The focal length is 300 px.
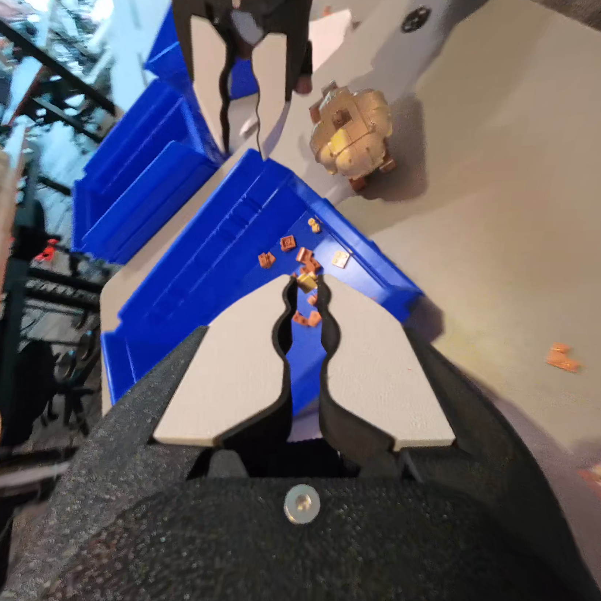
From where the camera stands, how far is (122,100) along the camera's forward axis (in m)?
1.113

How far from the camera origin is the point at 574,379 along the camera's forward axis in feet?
0.634

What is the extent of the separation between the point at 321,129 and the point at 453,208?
144 mm

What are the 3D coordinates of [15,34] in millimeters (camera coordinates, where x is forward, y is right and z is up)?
(918, -854, 798)

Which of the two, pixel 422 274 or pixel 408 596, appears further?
pixel 422 274

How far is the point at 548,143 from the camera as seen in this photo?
0.240 metres

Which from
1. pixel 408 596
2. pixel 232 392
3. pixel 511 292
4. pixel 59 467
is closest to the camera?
pixel 408 596

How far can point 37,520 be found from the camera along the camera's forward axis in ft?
6.955

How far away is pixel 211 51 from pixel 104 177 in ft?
1.795

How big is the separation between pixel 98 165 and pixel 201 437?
2.453ft

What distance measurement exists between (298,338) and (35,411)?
200.1 centimetres

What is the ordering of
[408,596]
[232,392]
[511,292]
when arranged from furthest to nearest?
[511,292] > [232,392] > [408,596]

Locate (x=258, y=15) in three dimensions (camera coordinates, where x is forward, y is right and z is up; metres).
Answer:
(0.208, -0.029, 0.197)

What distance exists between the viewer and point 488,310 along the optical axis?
232 millimetres

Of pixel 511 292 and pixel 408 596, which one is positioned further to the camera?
pixel 511 292

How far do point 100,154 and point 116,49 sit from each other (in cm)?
101.6

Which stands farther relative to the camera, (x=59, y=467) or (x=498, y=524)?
(x=59, y=467)

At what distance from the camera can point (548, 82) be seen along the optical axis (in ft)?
0.825

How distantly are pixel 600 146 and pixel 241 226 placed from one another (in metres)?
0.321

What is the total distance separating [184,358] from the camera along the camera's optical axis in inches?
3.26

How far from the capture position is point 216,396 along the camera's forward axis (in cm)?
7.2

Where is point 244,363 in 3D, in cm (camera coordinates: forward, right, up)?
(8.1, -1.5, -1.7)

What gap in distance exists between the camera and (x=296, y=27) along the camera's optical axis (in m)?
0.209
